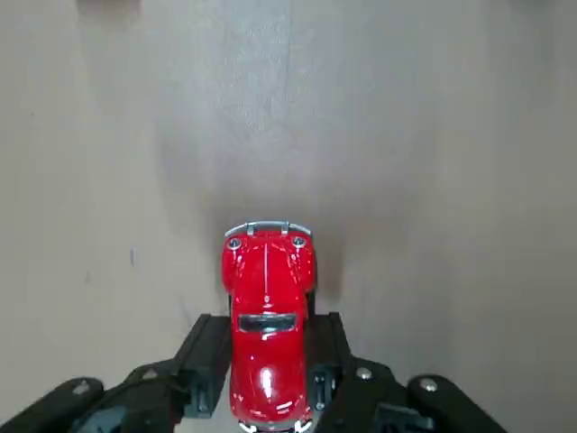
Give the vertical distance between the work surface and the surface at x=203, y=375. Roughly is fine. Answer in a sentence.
Its height is 3in.
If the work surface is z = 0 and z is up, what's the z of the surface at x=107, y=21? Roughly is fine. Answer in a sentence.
It's 0in up.
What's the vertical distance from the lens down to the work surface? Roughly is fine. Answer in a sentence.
The camera is at 7in.
